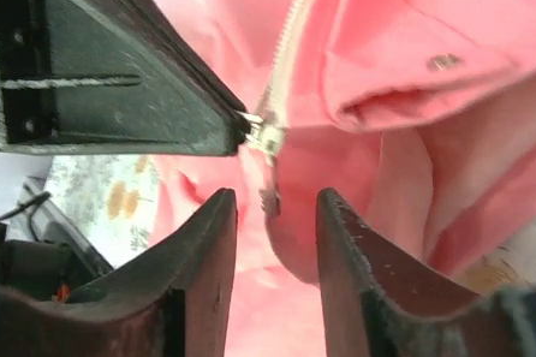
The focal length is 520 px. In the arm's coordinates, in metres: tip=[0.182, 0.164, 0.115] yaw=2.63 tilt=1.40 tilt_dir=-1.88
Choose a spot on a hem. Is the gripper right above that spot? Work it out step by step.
Hem: pixel (287, 234)
Spot straight below the gripper: (485, 250)
Error right in the image ~ -0.013 m
Error up in the image ~ -0.005 m, ignoring height (the point only appears above the landing spot because of the viewpoint)
Image right, in the arm's axes = (cos(yaw), sin(yaw)) = (cos(2.63), sin(2.63)) = (-0.872, 0.490)
Image up, in the arm's axes = (-sin(yaw), cos(yaw)) = (-0.490, -0.872)
Move = error right * image right + error up * image up = -0.013 * (-0.872, 0.490) + (-0.005) * (-0.490, -0.872) = (0.014, -0.002) m
New position = tip + move = (0.182, 0.164) + (0.014, -0.002) = (0.196, 0.162) m
Length of the move = sqrt(0.014**2 + (-0.002)**2) = 0.014 m
Lined up (within 0.02 m)? 0.014 < 0.02, so yes
